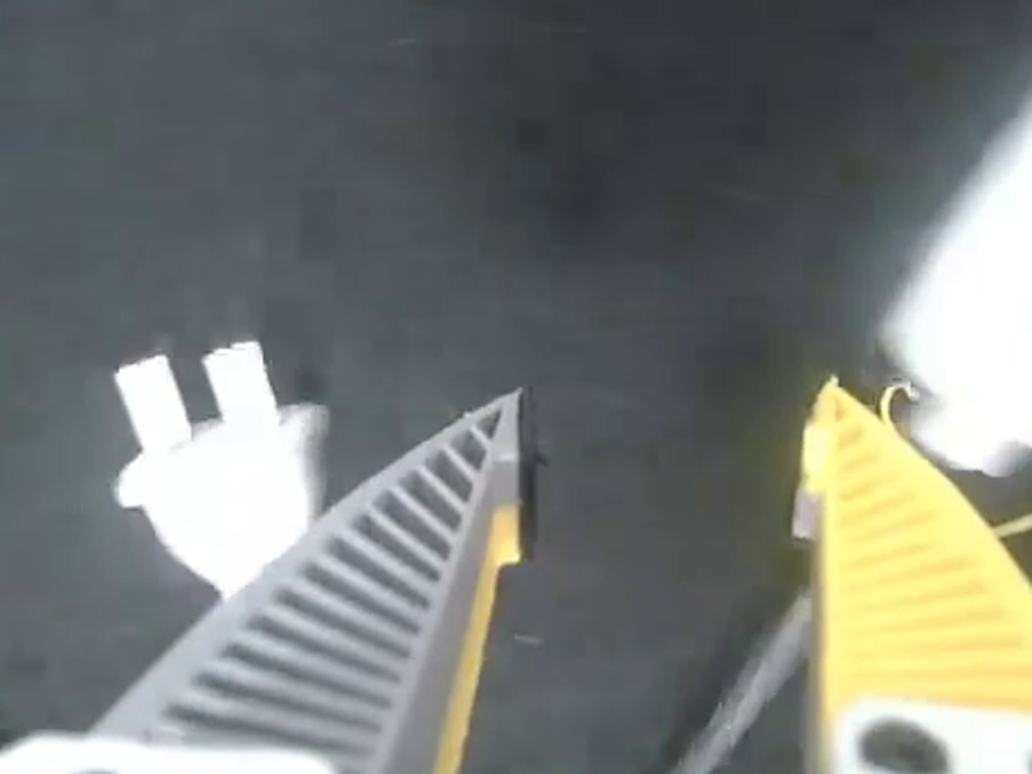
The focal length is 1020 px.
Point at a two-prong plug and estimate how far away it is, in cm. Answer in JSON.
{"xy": [221, 469], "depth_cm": 15.9}
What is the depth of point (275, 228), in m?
0.153
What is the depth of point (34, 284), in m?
0.156
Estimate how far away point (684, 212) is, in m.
0.151
